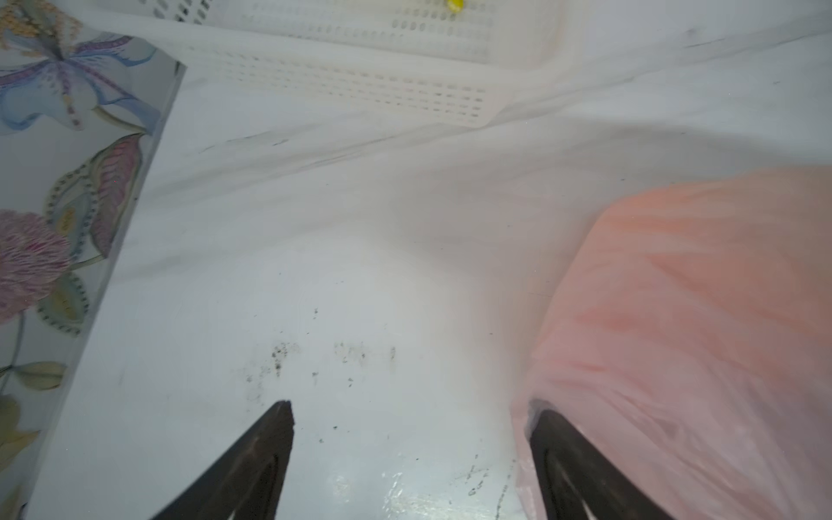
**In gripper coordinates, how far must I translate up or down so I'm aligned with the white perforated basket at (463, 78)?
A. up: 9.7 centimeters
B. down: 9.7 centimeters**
A.

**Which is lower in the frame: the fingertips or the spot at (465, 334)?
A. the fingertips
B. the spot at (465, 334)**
A.

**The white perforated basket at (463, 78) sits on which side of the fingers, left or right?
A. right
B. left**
A.

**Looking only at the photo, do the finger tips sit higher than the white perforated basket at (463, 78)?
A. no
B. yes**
A.

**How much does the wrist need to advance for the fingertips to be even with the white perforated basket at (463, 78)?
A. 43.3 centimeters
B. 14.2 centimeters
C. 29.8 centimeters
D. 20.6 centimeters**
B.

